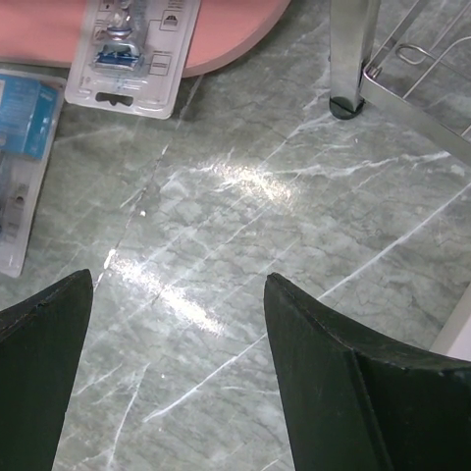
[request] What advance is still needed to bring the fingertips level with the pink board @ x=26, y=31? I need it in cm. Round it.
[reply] Approx. 29 cm.
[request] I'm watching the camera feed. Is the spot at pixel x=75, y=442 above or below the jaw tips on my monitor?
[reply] Below.
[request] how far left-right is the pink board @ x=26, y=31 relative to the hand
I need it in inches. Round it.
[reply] Left: 6 in.
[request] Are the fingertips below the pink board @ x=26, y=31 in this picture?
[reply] Yes.
